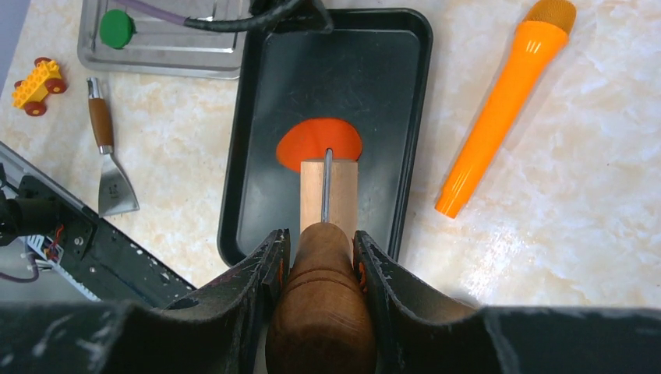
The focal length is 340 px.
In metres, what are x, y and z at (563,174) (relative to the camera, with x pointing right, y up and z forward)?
(0.243, 0.016, 0.349)

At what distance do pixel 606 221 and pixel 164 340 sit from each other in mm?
424

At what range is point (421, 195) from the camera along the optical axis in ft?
1.295

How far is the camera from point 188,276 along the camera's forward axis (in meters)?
0.503

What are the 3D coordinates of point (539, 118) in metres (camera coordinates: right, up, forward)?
(0.223, 0.075, 0.356)

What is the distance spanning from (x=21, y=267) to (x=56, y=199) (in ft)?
0.535

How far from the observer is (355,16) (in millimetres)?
406

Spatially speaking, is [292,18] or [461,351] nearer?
[461,351]

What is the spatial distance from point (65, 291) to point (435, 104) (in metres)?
0.671

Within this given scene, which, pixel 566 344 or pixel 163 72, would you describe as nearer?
pixel 566 344

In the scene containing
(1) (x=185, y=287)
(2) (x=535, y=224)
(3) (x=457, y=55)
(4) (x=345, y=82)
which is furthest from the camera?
(1) (x=185, y=287)

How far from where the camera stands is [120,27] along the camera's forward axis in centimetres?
53.9

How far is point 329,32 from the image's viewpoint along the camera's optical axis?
0.432 meters

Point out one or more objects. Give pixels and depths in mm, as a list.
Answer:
- dough (319, 140): 432 mm

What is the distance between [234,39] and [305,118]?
6.51 inches

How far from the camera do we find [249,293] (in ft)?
0.261

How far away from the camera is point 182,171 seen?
507 mm

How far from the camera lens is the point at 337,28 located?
16.91 inches
